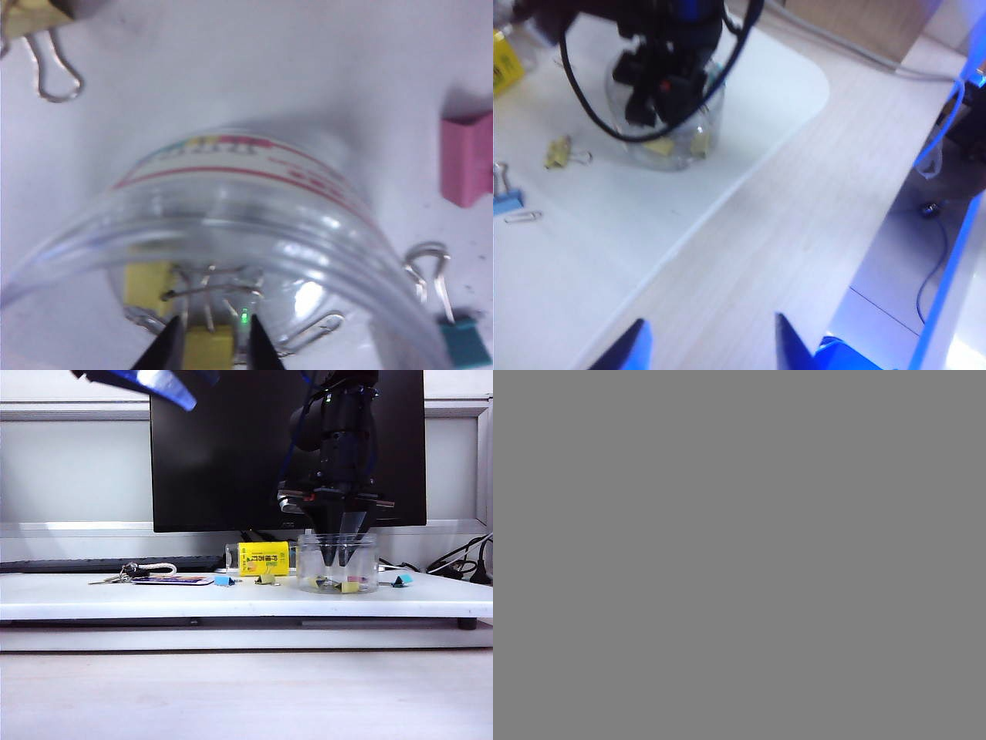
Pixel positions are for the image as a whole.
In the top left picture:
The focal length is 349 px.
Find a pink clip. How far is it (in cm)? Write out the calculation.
Pixel: (470, 157)
Endpoints: (466, 115), (466, 207)
Apparent size = 207 − 115 = 92 px
Real size ≈ 2.7 cm
Depth = focal length × real size / apparent size = 349 × 2.7 / 92 = 10.2 cm
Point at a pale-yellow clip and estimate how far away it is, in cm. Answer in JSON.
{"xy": [209, 344], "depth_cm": 13.2}
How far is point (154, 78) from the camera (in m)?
0.10
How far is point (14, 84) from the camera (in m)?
0.11
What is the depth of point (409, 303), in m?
0.12
